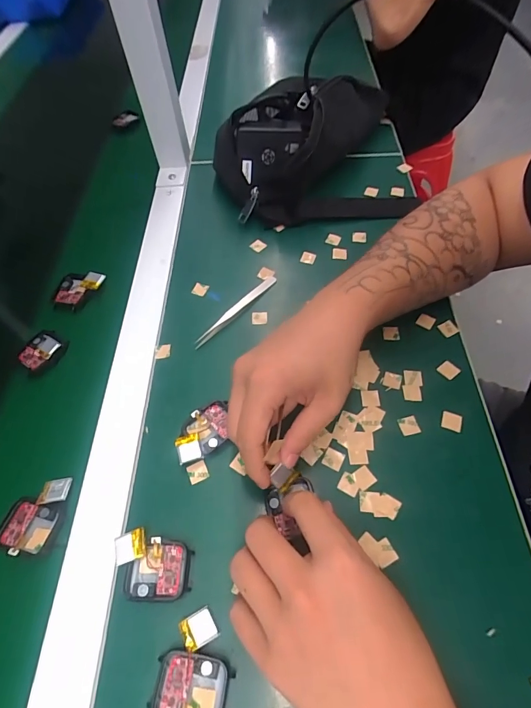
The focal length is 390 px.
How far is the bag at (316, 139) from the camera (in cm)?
49.3
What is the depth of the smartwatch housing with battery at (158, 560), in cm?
27.1
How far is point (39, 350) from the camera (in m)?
0.381
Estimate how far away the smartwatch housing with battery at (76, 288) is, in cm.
42.3
